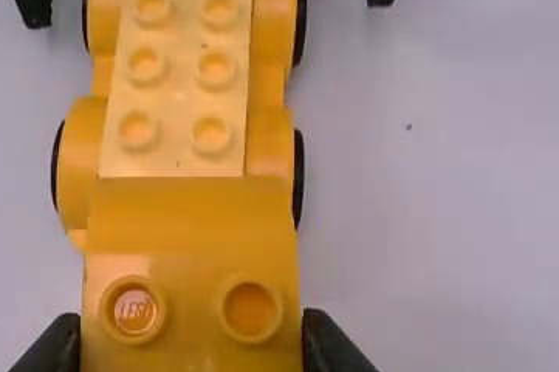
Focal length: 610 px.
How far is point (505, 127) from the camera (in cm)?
17.2
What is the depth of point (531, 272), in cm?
15.6
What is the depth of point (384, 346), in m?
0.151
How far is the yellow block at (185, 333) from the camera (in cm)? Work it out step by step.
Actual size ≈ 3.0 cm
Endpoints: (82, 333), (299, 333)
Size in pixels = 299 - 82 = 217 px
Depth = focal length · actual size / size in pixels = 610 · 3.0 / 217 = 8.4 cm
